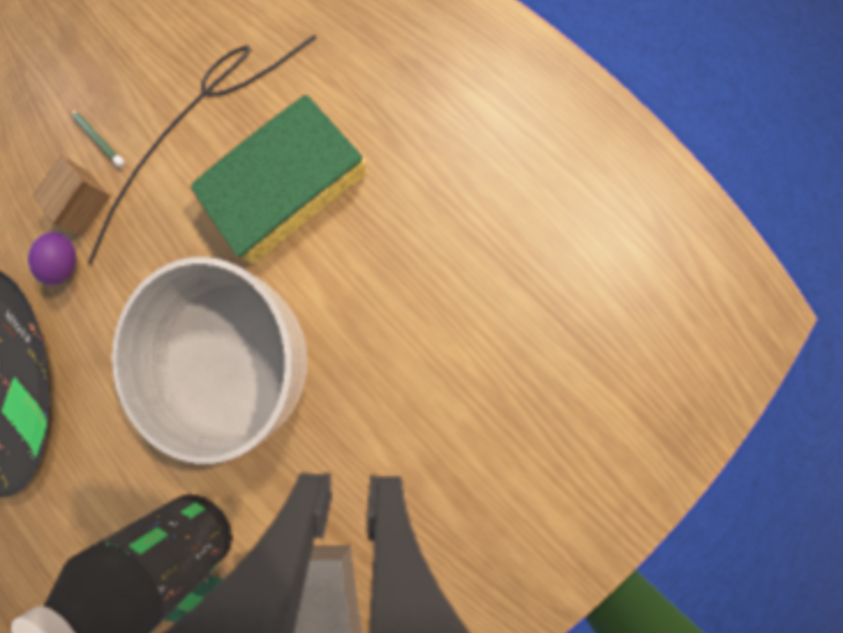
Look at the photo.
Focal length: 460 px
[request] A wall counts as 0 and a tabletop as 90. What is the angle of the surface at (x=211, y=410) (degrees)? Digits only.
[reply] 90
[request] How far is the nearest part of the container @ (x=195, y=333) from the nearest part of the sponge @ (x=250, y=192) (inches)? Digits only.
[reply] 0.3
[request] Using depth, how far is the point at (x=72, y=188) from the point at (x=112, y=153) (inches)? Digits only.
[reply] 2.0
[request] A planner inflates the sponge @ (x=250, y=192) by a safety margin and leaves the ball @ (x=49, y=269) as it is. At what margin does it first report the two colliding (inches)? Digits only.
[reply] 4.3
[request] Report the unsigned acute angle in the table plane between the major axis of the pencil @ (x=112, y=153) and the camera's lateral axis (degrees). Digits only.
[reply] 40
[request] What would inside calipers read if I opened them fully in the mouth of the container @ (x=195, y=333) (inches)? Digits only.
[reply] 4.1
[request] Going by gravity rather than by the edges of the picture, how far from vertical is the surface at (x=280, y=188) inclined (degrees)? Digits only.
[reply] 90
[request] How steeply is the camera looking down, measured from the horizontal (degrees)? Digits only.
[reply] 85
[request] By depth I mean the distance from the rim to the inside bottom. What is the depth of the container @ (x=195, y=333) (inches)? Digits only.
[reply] 2.1
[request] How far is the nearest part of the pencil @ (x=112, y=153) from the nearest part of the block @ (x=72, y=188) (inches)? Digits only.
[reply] 0.8
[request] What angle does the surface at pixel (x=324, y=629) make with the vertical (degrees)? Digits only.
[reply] 81
